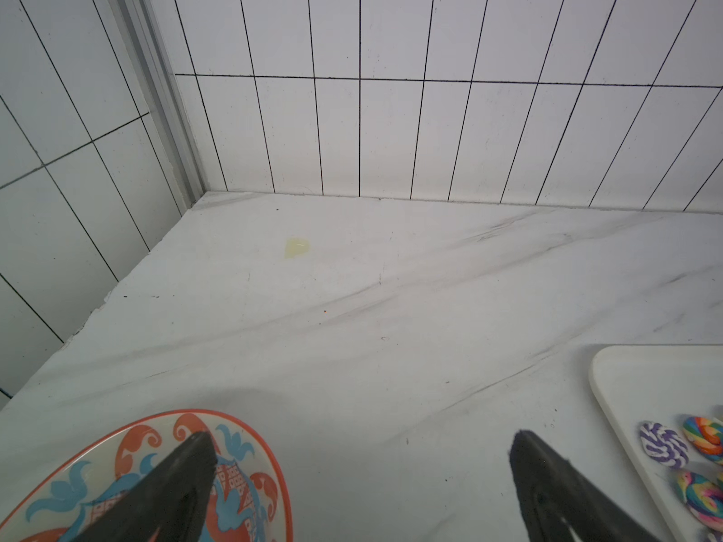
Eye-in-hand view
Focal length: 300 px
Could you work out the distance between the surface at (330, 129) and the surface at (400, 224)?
Around 15.6 centimetres
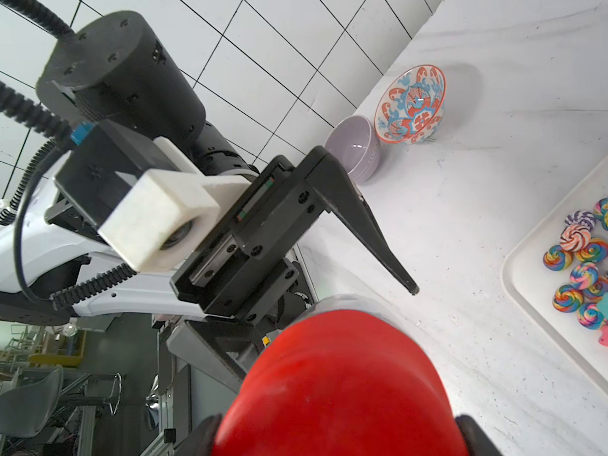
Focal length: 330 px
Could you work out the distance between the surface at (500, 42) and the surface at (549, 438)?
Around 48.3 centimetres
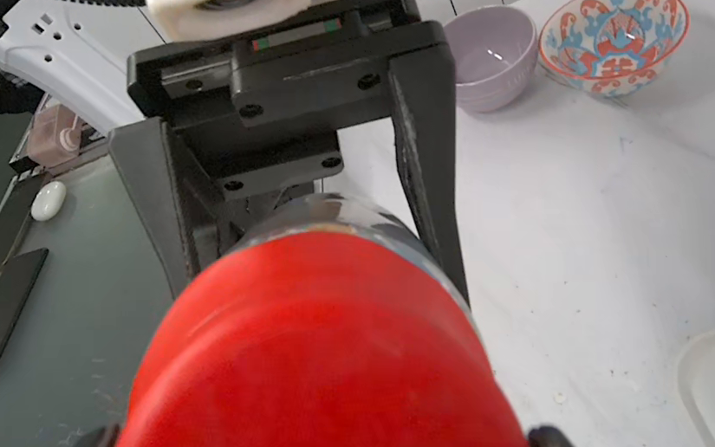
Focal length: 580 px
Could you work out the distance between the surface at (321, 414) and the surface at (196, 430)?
Around 1.7 centimetres
